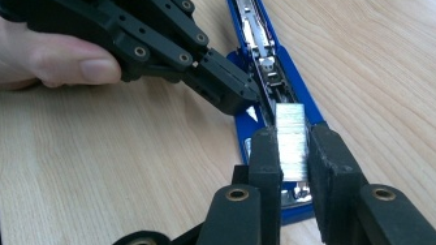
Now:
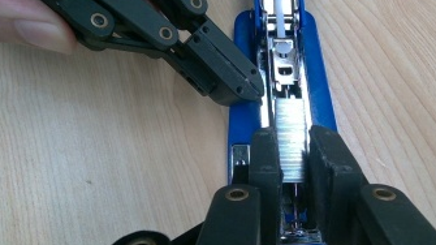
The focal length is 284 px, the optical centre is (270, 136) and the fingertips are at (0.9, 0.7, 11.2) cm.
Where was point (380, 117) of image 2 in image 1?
[365, 116]
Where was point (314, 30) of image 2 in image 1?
[287, 55]
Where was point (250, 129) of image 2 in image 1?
[253, 131]
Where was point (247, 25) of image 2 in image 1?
[236, 60]
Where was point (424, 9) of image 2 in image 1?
[364, 30]
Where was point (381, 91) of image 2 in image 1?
[352, 90]
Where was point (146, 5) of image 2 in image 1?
[168, 41]
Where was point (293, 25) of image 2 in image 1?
[271, 49]
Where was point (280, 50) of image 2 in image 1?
[265, 64]
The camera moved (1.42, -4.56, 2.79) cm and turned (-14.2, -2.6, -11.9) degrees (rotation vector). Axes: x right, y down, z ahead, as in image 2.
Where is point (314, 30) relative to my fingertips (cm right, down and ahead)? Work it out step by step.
Match in image 1: (287, 55)
Lens distortion: small
With the camera's turn undone = (287, 55) rotated by (14.2, 2.6, 11.9) degrees = (329, -21)
Disparity in y = -21 - 30 = -51 px
Pixels from centre = -21 - 136 = -157 px
Depth = (focal length × move down - pixels from centre × move ahead) / disparity = (284 × (-4.56) - (-157) × 2.79) / (-51) = (-1295.04 - (-438.03)) / (-51) = -857.01 / (-51) = 16.8 cm
Right of the camera = (x - centre x) × depth / focal length = (314 - 270) × 16.8 / 284 = 2.6 cm
Down from the camera = (y - centre y) × depth / focal length = (30 - 136) × 16.8 / 284 = -6.3 cm
From the fingertips = (right, down, depth) - fingertips = (2.6, -6.3, 16.8) - (0.9, 0.7, 11.2) = (1.7, -7.0, 5.6) cm
Between the fingers? no
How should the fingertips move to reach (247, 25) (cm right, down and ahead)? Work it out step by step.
Match in image 1: (236, 60)
Lens distortion: small
With the camera's turn undone = (236, 60) rotated by (14.2, 2.6, 11.9) degrees = (272, -27)
Disparity in y = -27 - 25 = -52 px
Pixels from centre = -27 - 136 = -163 px
Depth = (focal length × move down - pixels from centre × move ahead) / disparity = (284 × (-4.56) - (-163) × 2.79) / (-52) = (-1295.04 - (-454.77)) / (-52) = -840.27 / (-52) = 16.2 cm
Right of the camera = (x - centre x) × depth / focal length = (247 - 270) × 16.2 / 284 = -1.3 cm
Down from the camera = (y - centre y) × depth / focal length = (25 - 136) × 16.2 / 284 = -6.3 cm
From the fingertips = (right, down, depth) - fingertips = (-1.3, -6.3, 16.2) - (0.9, 0.7, 11.2) = (-2.2, -7.0, 5.0) cm
Between the fingers? no
